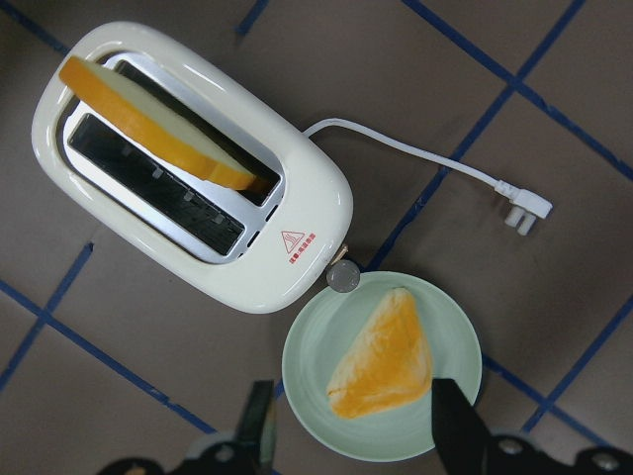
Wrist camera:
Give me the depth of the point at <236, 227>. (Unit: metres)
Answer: 0.371 metres
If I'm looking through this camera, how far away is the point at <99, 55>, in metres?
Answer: 0.303 metres
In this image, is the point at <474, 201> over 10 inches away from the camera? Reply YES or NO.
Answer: YES
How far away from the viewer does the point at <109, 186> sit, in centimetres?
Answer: 30.9 centimetres
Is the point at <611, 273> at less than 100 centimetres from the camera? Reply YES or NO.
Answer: YES
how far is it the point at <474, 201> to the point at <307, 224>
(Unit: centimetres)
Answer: 22.7 centimetres
